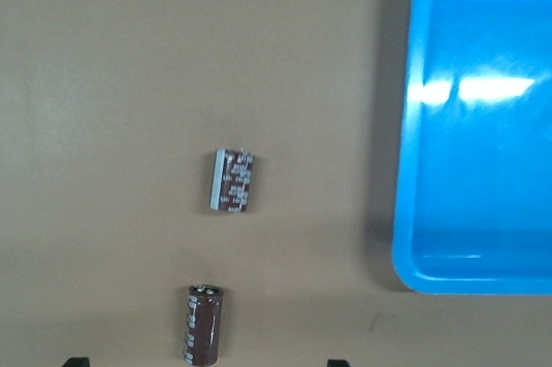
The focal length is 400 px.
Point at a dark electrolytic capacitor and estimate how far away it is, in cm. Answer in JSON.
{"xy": [205, 298], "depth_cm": 31.7}
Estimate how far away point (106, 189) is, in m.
0.326
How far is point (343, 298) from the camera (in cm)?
34.9
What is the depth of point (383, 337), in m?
0.356
